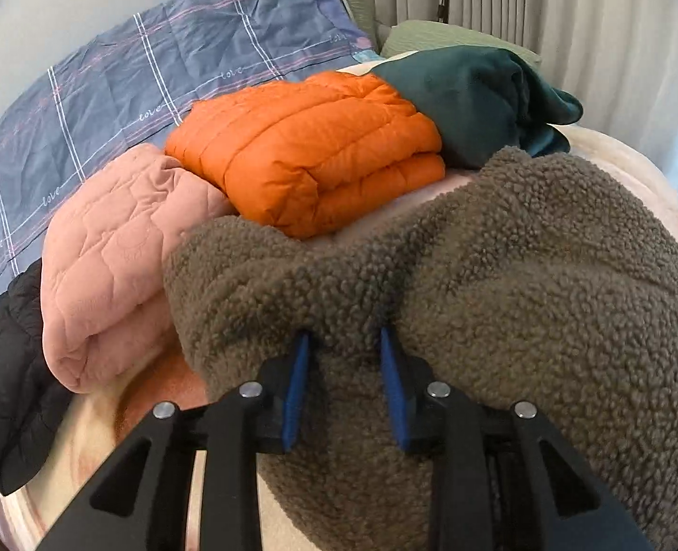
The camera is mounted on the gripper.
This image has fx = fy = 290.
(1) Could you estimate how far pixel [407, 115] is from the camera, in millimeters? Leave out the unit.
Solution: 249
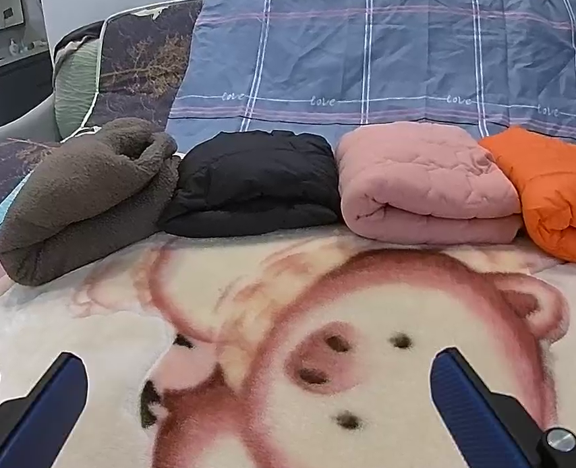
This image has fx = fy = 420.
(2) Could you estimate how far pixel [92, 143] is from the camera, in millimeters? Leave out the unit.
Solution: 479
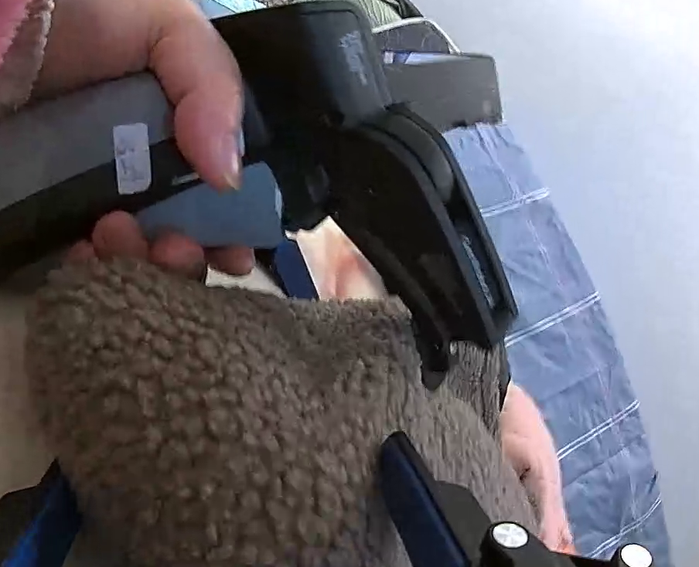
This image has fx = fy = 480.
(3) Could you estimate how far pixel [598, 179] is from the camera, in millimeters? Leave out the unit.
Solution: 1277
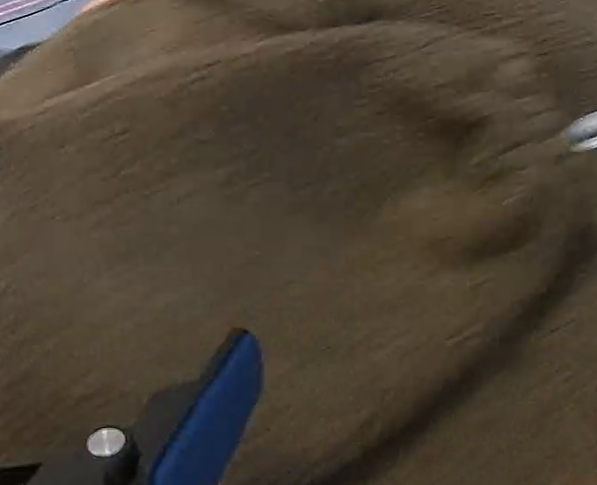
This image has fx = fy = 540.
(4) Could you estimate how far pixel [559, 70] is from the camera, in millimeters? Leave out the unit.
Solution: 260
